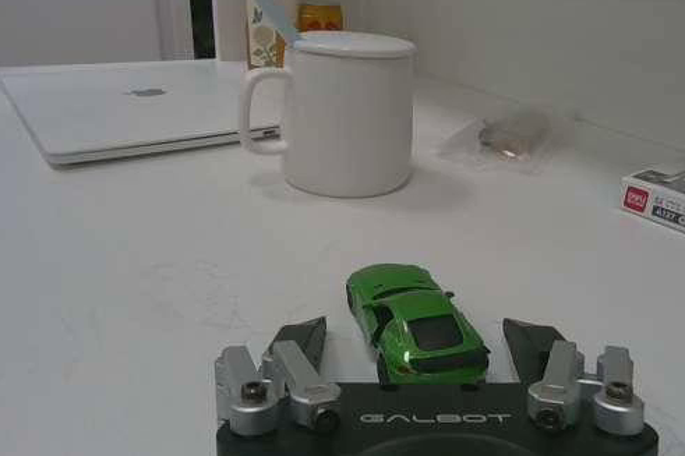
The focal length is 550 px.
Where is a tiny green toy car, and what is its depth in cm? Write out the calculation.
Location: (422, 338)
Opposite edges: (371, 345), (456, 310)
Span in the image = √((456 - 371)² + (345 - 310)²) = 92 px
Actual span ≈ 3.5 cm
Distance = focal length × actual span / span in the image = 550 × 3.5 / 92 = 20.9 cm
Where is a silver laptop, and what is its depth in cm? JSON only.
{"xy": [84, 115], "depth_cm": 46.1}
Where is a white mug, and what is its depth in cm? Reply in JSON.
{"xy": [345, 144], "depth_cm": 34.5}
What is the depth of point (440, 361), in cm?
18.7
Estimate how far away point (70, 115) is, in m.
0.460
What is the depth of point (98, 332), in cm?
21.7
